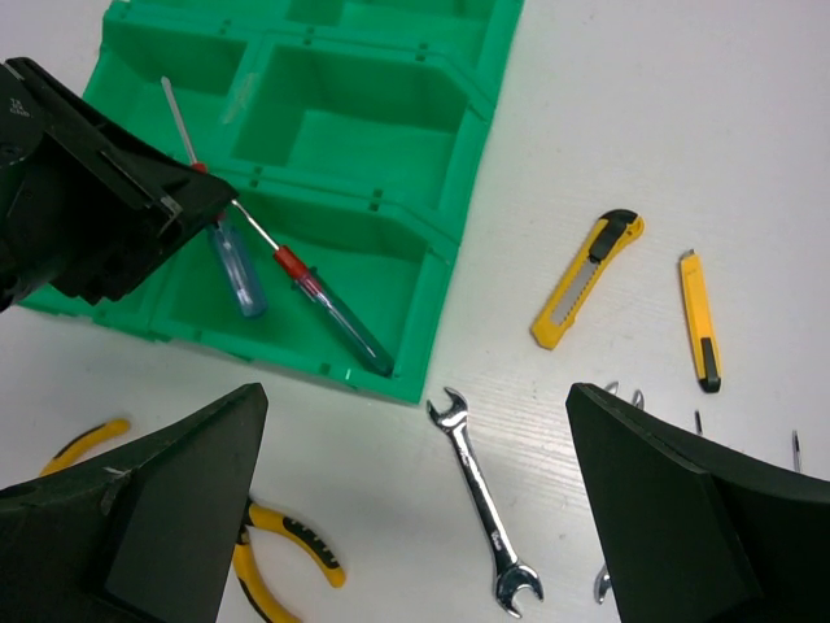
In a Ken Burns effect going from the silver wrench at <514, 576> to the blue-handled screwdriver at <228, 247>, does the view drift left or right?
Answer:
left
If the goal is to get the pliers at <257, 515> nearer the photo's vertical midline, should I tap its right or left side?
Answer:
left
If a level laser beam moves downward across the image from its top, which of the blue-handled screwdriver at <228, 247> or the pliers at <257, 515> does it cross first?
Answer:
the blue-handled screwdriver
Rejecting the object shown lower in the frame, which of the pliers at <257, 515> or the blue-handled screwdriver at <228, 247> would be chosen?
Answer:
the blue-handled screwdriver
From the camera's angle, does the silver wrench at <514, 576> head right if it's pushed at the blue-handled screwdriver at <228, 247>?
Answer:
no
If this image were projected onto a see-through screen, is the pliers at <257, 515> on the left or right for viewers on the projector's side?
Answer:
left
